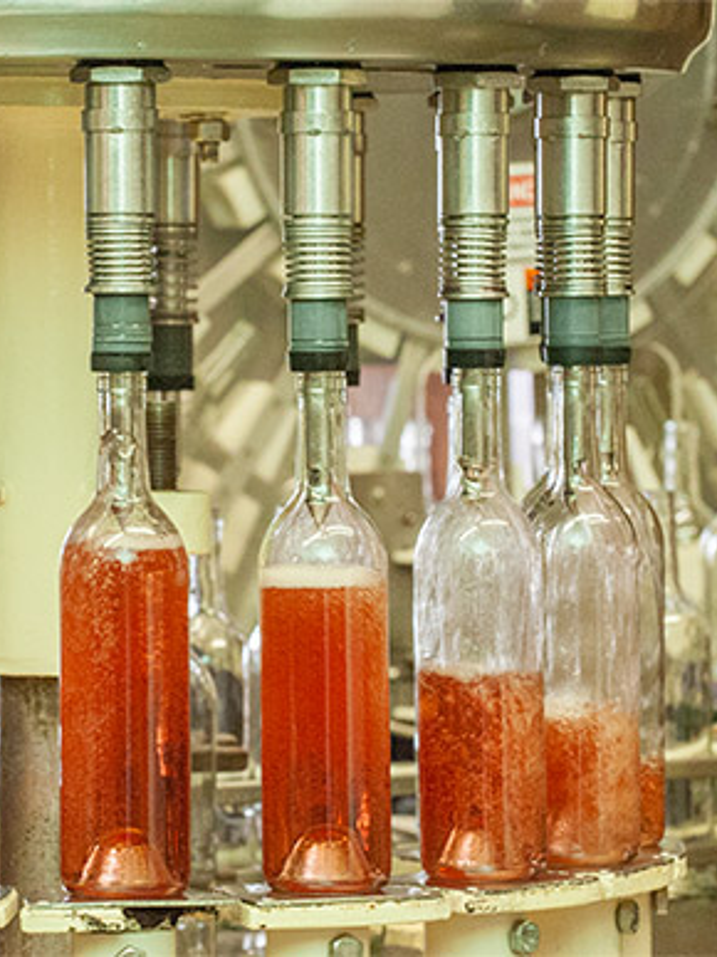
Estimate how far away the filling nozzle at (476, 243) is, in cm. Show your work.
Edge pixels: (474, 71), (474, 369)
True size: about 17.6 cm
Apparent size = 369 - 71 = 298 px
Focal length: about 4160 px
Distance = focal length * true size / apparent size = 4160 * 17.6 / 298 = 245.7 cm
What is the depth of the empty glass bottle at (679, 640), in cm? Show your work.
Edge pixels: (672, 497), (688, 829)
True size: about 31.2 cm
Apparent size = sqrt((688 - 672)^2 + (829 - 497)^2) = 332 px
Distance = focal length * true size / apparent size = 4160 * 31.2 / 332 = 390.9 cm
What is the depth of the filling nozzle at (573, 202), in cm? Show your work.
Edge pixels: (571, 73), (571, 367)
True size: about 17.6 cm
Apparent size = 367 - 73 = 294 px
Distance = focal length * true size / apparent size = 4160 * 17.6 / 294 = 249.0 cm
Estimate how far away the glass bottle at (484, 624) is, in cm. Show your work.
Edge pixels: (478, 367), (478, 884)
True size: about 30.4 cm
Apparent size = 884 - 367 = 517 px
Distance = focal length * true size / apparent size = 4160 * 30.4 / 517 = 244.6 cm
